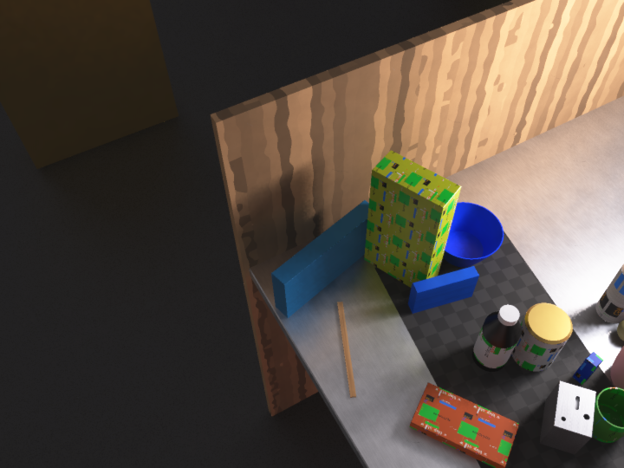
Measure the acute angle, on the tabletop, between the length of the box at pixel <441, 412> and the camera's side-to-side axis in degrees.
27

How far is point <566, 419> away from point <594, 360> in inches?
5

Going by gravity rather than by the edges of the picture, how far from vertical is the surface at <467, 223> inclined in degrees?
23

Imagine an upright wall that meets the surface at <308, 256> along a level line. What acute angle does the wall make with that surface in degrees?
90

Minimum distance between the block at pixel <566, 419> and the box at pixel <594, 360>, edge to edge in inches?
2

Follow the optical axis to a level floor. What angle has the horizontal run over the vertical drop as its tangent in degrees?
36

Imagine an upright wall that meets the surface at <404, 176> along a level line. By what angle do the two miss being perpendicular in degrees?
0

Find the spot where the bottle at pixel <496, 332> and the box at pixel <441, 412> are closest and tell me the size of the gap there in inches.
3

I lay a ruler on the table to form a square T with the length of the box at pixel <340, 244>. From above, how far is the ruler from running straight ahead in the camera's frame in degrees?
44

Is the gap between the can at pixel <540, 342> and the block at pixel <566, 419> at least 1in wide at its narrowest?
yep

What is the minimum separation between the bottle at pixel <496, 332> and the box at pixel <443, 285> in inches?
3

